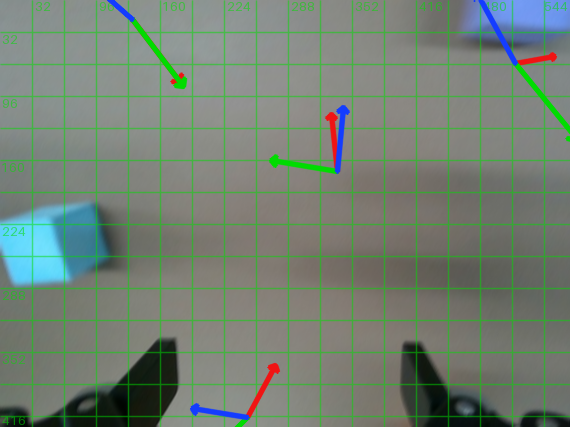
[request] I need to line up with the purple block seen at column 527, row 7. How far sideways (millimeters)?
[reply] 155 millimetres to the right
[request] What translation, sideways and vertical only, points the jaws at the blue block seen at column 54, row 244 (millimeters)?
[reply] 228 millimetres to the left, 8 millimetres up
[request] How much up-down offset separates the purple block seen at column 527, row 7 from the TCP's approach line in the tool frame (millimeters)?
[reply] 186 millimetres up
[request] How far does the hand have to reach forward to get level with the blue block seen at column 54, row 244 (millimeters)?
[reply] 186 millimetres
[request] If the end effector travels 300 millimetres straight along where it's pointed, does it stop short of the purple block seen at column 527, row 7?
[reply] no
